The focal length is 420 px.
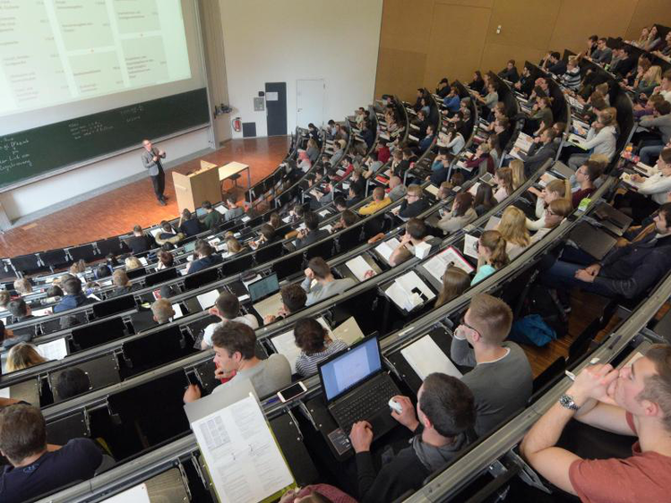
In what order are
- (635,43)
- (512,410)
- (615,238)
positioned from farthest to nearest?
1. (635,43)
2. (615,238)
3. (512,410)

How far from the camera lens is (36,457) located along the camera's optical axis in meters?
2.12

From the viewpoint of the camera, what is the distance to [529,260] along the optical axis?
3615 millimetres

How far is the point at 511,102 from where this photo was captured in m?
9.86

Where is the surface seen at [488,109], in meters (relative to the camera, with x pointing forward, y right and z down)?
(10.71, 3.93, -3.64)

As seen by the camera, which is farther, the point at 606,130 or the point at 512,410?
the point at 606,130

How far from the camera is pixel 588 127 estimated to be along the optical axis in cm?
743

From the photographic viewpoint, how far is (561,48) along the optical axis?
12321 millimetres

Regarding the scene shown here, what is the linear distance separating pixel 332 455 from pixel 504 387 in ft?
3.35

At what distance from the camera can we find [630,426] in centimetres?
175

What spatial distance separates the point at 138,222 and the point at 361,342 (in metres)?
9.70

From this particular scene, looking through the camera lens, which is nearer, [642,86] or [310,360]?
[310,360]

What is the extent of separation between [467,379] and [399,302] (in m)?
1.33

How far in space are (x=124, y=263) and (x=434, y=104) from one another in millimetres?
8462

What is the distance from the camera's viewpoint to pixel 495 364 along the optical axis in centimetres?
240

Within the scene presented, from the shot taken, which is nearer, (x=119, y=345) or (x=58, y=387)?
(x=58, y=387)

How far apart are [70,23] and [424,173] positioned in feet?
27.7

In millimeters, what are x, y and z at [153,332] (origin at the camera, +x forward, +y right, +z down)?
(3523, -1535, 685)

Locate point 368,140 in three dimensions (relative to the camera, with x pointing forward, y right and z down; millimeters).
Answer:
(11468, 912, -3040)

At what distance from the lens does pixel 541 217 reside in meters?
4.79

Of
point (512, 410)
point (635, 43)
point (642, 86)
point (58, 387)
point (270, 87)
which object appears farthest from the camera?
point (270, 87)

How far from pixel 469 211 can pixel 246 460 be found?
13.3 feet

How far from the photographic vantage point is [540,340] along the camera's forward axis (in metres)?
3.96
